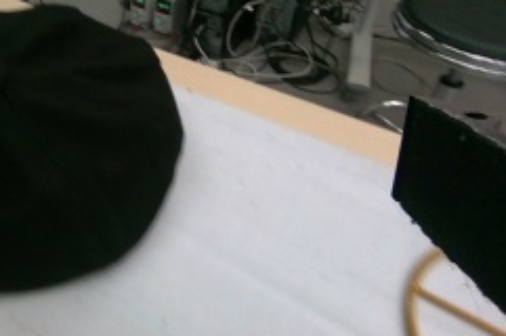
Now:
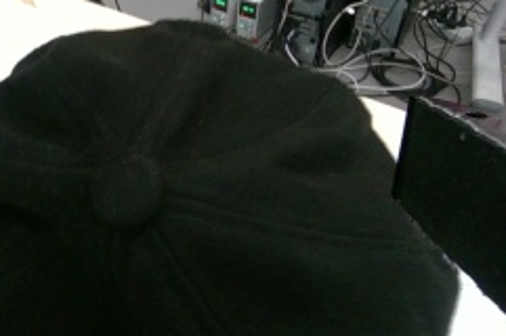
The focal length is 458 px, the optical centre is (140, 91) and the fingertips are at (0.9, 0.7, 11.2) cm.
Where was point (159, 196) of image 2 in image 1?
[4, 78]
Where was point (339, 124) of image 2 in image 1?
[125, 60]
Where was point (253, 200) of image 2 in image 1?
[55, 89]
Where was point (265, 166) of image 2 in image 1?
[66, 73]
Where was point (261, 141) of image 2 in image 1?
[70, 66]
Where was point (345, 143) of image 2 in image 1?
[127, 70]
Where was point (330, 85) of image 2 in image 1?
[133, 42]
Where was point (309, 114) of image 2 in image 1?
[108, 56]
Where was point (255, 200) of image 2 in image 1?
[56, 89]
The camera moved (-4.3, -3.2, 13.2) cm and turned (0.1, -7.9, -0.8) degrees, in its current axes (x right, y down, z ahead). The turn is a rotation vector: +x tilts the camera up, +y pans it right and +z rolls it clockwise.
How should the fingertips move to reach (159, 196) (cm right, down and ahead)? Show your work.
In image 1: (4, 78)
Lens distortion: small
Without the rotation = (4, 78) rotated by (-0.1, 7.9, 0.8) degrees = (71, 78)
Disparity in y = 78 - 196 = -118 px
Pixels from centre = 78 - 91 = -13 px
Depth = (focal length * move down - pixels from centre * move ahead) / disparity = (458 * (-3.2) - (-13) * 13.2) / (-118) = (-1465.6 - (-171.6)) / (-118) = -1294 / (-118) = 11.0 cm
Right of the camera = (x - centre x) * depth / focal length = (159 - 140) * 11.0 / 458 = 0.5 cm
Down from the camera = (y - centre y) * depth / focal length = (196 - 91) * 11.0 / 458 = 2.5 cm
Offset = (right, down, depth) - fingertips = (0.5, 2.5, 11.0) - (0.9, 0.7, 11.2) = (-0.4, 1.8, -0.2) cm
Between the fingers? maybe
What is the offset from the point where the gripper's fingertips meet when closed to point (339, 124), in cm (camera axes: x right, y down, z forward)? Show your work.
In image 1: (125, 60)
Lens distortion: small
Without the rotation = (125, 60) rotated by (-0.1, 7.9, 0.8) degrees = (189, 61)
Disparity in x = 189 - 339 = -150 px
Pixels from centre = 189 - 140 = 49 px
Depth = (focal length * move right - pixels from centre * move ahead) / disparity = (458 * (-4.3) - 49 * 13.2) / (-150) = (-1969.4 - 646.8) / (-150) = -2616.2 / (-150) = 17.4 cm
Right of the camera = (x - centre x) * depth / focal length = (339 - 140) * 17.4 / 458 = 7.6 cm
Down from the camera = (y - centre y) * depth / focal length = (124 - 91) * 17.4 / 458 = 1.3 cm
Offset = (right, down, depth) - fingertips = (7.6, 1.3, 17.4) - (0.9, 0.7, 11.2) = (6.7, 0.6, 6.2) cm
Between the fingers? no
